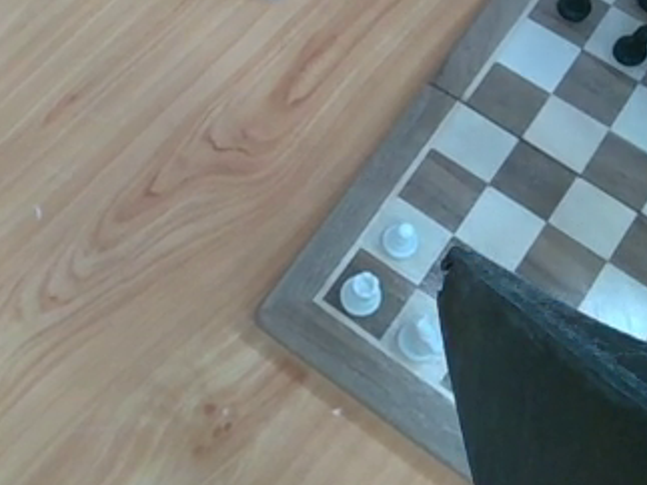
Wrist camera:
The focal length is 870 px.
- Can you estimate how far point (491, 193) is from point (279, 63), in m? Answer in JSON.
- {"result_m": 0.13}
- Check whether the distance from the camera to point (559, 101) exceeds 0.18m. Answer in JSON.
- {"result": true}
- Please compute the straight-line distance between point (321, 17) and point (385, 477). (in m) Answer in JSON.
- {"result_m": 0.23}
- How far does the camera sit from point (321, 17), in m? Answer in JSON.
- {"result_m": 0.46}
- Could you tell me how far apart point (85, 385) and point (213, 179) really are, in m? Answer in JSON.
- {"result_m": 0.12}
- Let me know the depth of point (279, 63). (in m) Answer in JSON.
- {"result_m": 0.45}
